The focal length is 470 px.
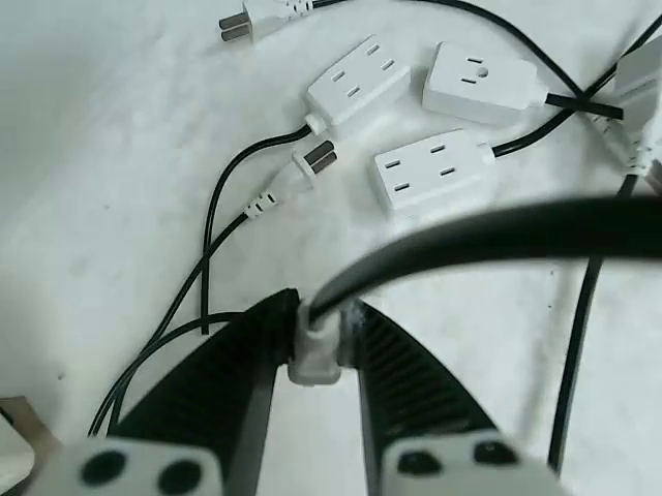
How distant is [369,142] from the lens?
0.249m

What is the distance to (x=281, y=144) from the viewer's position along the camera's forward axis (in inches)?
9.94

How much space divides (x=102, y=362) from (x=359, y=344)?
16.3 centimetres

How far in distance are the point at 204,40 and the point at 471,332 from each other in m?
0.231

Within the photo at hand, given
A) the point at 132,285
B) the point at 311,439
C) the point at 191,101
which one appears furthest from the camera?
the point at 191,101

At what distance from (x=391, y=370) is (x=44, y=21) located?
34.1cm

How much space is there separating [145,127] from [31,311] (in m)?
0.116

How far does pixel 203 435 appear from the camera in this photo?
0.082 metres

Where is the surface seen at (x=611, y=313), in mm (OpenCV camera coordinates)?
(126, 32, 208)

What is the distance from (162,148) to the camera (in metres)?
0.266

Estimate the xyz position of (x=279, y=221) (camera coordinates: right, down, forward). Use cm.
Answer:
(-2.3, -1.0, 24.1)

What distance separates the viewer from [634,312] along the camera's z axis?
0.207 meters

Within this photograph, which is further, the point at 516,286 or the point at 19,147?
the point at 19,147

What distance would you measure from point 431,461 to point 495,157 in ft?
0.624

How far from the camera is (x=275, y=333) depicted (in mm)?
117

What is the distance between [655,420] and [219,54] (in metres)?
0.290

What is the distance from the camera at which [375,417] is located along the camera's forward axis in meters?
0.090

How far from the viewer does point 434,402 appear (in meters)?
0.091

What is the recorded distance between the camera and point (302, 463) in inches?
8.00

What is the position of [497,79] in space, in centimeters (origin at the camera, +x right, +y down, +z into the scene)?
(8.6, -8.1, 23.7)

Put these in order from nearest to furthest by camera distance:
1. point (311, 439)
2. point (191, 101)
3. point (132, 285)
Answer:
point (311, 439) < point (132, 285) < point (191, 101)

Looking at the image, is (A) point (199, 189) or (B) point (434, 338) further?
(A) point (199, 189)

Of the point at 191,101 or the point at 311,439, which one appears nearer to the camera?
the point at 311,439
